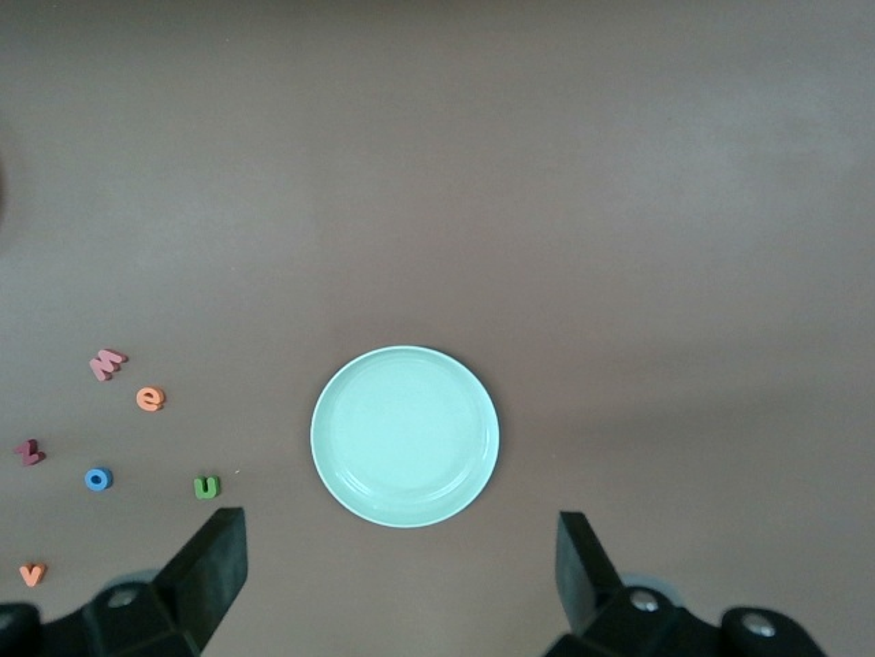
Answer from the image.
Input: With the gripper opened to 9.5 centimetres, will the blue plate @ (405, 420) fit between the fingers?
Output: No
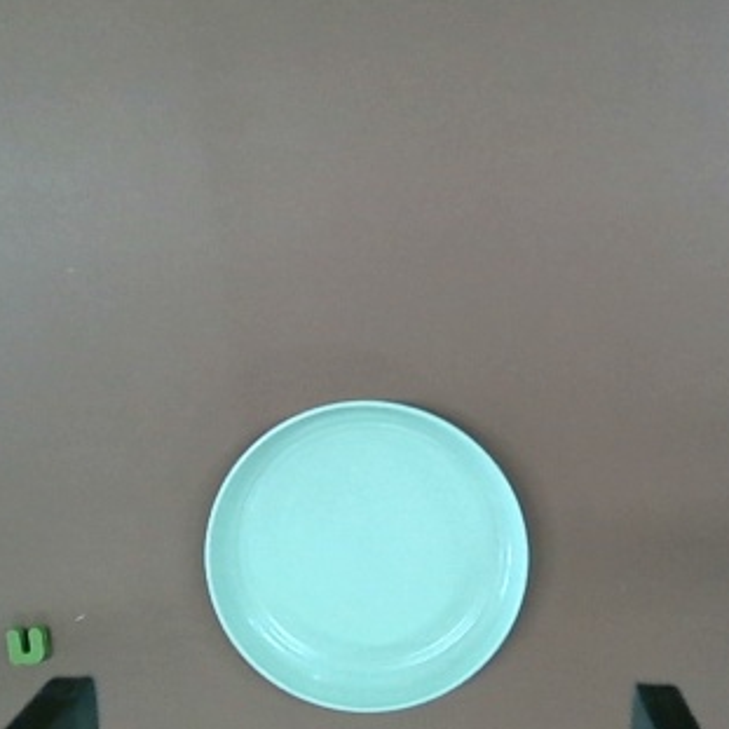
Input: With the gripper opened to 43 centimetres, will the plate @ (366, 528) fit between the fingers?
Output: Yes
